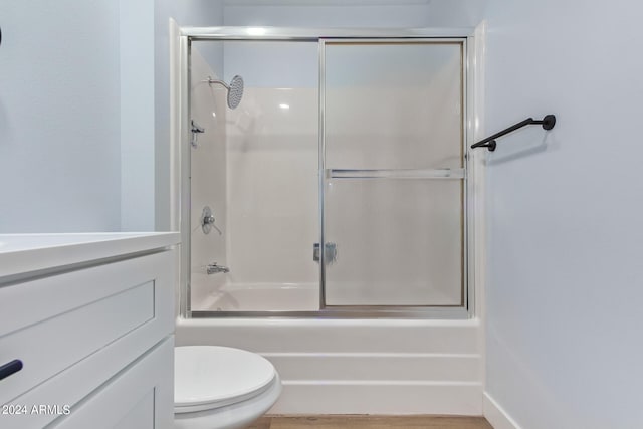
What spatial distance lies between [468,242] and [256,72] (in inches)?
76.6

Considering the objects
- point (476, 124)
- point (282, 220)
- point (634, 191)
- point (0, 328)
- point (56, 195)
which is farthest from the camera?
point (282, 220)

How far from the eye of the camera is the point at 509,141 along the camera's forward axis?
4.76 ft

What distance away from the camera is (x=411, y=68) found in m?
2.05

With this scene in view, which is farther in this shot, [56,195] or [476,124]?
[476,124]

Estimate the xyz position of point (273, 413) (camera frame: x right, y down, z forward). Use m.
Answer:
(-0.22, 0.93, 1.67)

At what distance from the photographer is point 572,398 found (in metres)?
1.08

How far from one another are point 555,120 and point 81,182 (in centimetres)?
155

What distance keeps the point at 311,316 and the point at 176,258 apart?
714 mm

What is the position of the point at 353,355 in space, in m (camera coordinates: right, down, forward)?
(0.15, 0.67, 1.70)

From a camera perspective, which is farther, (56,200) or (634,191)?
(56,200)

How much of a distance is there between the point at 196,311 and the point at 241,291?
27.6 inches

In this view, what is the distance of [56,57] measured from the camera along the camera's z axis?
1.06m

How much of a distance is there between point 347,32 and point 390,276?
1.33m

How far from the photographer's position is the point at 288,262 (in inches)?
107

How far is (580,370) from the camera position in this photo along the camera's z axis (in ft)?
3.43

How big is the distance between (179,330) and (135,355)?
117 centimetres

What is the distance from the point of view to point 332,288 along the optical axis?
1.94m

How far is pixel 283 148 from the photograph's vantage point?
2715 millimetres

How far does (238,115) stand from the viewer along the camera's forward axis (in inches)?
103

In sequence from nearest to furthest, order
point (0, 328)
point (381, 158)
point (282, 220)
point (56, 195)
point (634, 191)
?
point (0, 328) < point (634, 191) < point (56, 195) < point (381, 158) < point (282, 220)

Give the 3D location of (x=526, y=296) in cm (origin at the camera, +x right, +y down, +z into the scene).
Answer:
(76, 31, 133)
